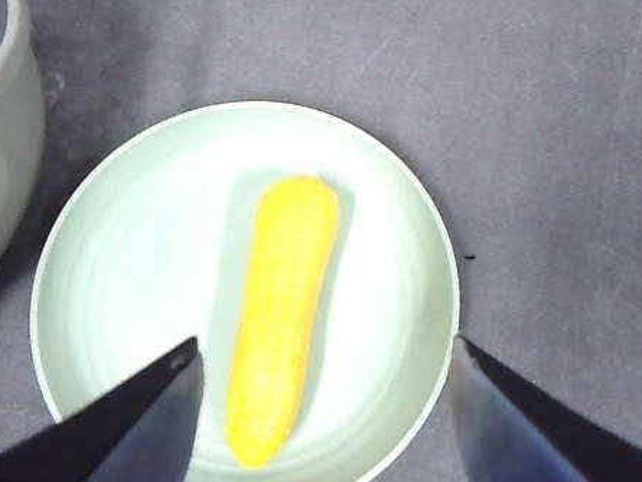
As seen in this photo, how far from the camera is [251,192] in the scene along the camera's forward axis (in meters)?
0.337

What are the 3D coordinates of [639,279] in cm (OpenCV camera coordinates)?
(15.9, 1.9, 32.4)

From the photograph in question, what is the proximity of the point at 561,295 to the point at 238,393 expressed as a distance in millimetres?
165

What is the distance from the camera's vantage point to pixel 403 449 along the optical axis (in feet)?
0.928

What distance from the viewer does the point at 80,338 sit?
1.029ft

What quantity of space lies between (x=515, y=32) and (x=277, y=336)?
0.727ft

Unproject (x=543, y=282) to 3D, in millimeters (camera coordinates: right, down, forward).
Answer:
(111, 21, 325)

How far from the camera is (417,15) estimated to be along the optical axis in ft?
1.218

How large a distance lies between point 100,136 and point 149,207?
0.179ft

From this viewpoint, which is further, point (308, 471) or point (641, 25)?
point (641, 25)

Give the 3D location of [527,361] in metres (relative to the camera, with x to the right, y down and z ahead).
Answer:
(0.099, 0.058, 0.314)

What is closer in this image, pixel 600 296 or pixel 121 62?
pixel 600 296

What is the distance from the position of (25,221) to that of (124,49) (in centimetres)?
11.1

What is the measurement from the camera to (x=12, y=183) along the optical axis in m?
0.295

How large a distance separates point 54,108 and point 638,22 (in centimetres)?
33.0

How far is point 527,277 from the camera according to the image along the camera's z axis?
1.069 ft

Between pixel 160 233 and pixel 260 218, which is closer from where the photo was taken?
pixel 260 218

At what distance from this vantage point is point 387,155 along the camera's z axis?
0.318 metres

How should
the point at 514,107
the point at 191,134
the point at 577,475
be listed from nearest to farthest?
the point at 577,475, the point at 191,134, the point at 514,107

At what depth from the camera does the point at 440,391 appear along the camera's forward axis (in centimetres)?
31.3

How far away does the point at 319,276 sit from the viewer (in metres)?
0.299

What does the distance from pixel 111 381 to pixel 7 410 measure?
5.2 centimetres

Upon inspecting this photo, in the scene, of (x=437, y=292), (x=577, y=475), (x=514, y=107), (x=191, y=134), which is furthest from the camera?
(x=514, y=107)
